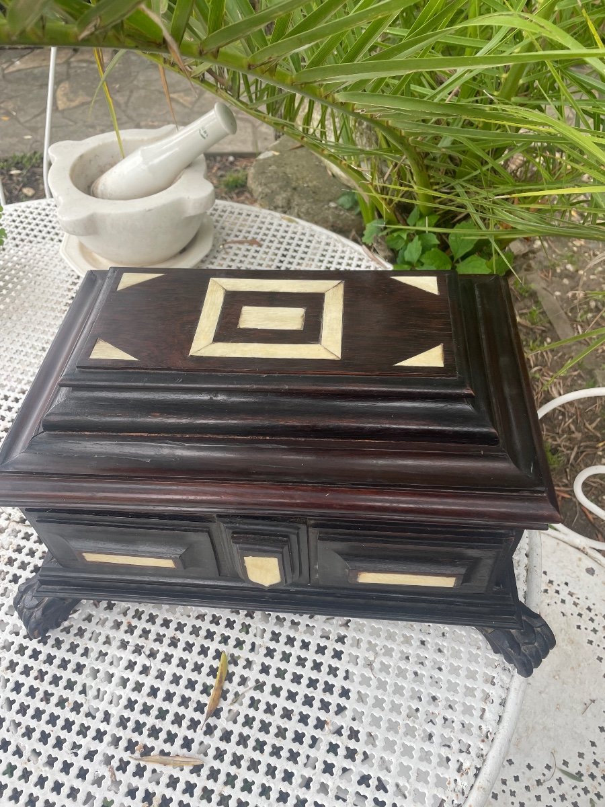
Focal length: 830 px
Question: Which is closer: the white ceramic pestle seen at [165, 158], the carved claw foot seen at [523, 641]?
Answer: The carved claw foot.

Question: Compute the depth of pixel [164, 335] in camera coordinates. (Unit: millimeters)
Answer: Approx. 662 millimeters.

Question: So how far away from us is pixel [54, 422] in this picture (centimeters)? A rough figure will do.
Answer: Approx. 63 centimeters.

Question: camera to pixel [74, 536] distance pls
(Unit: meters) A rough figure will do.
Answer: Approx. 0.68 meters.

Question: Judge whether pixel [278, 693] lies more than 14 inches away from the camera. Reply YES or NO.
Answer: YES.

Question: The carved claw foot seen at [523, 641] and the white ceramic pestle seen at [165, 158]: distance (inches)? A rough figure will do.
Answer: Approx. 22 inches.

